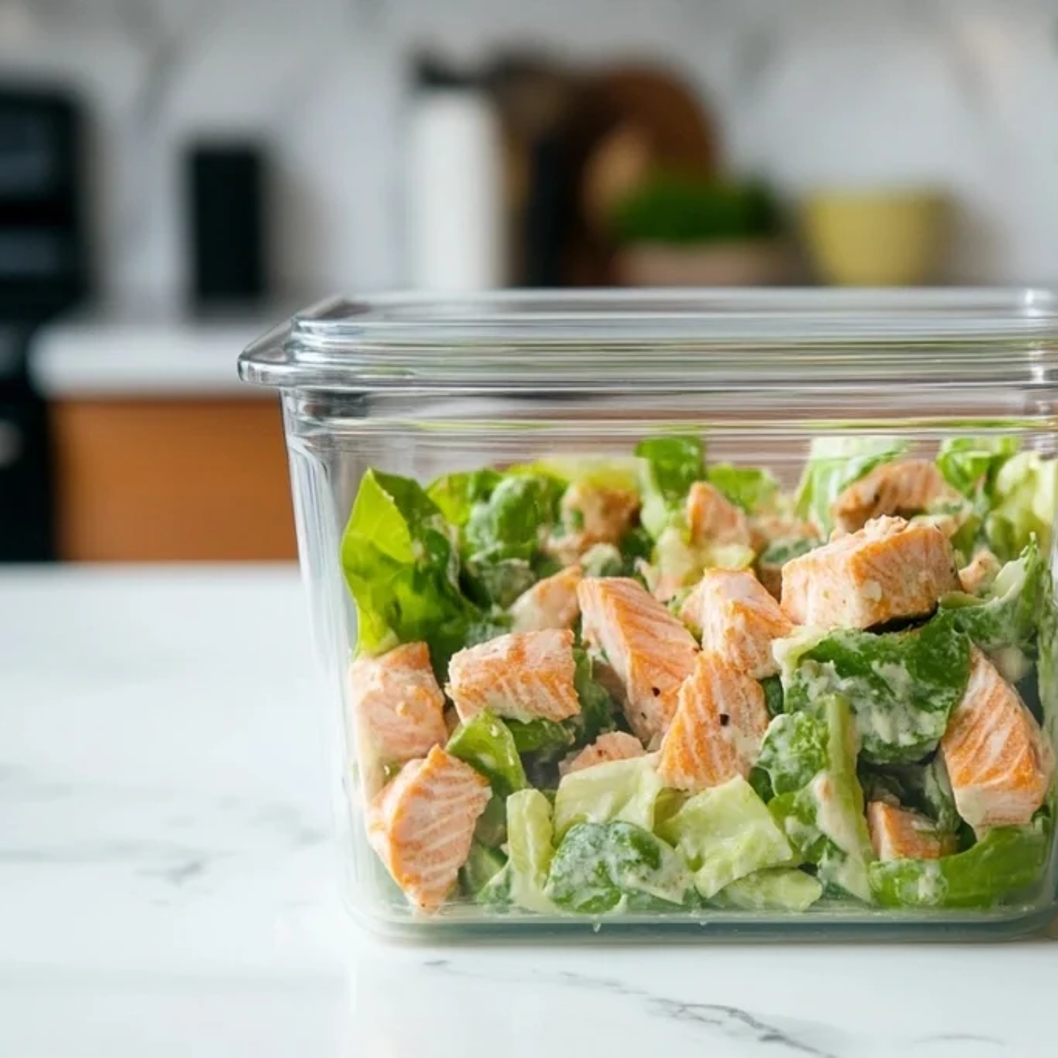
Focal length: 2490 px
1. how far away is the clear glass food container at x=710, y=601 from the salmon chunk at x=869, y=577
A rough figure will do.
4 cm
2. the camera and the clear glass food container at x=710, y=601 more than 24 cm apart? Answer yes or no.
yes
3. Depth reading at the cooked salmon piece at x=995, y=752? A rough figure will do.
51 cm
